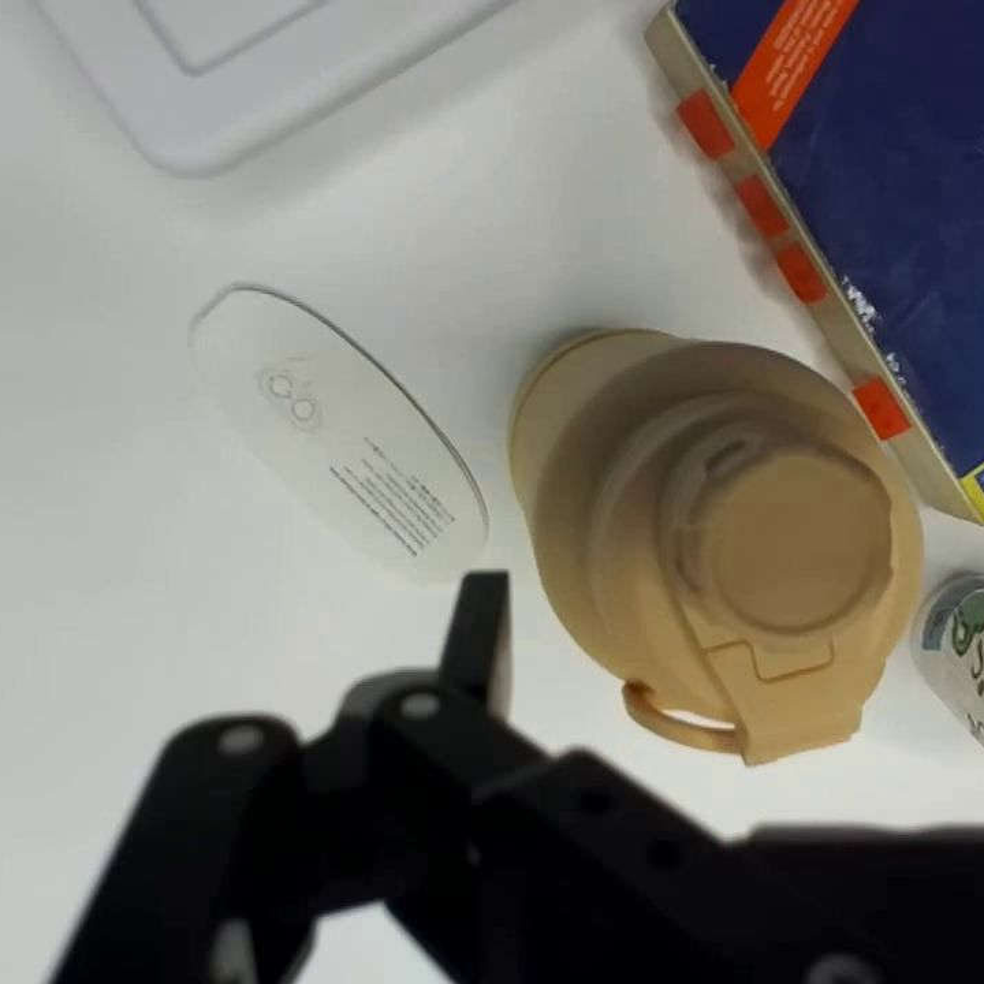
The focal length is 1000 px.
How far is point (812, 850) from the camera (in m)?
0.10
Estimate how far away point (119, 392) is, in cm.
41.3
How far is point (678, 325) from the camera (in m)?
0.43
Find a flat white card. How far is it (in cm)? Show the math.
Location: (335, 431)
Opposite edges: (288, 487), (395, 380)
Apparent span = √((395 − 288)² + (487 − 380)²) = 151 px
True span ≈ 6.5 cm
Depth = focal length × true span ÷ apparent span = 1000 × 6.5 ÷ 151 = 43.0 cm
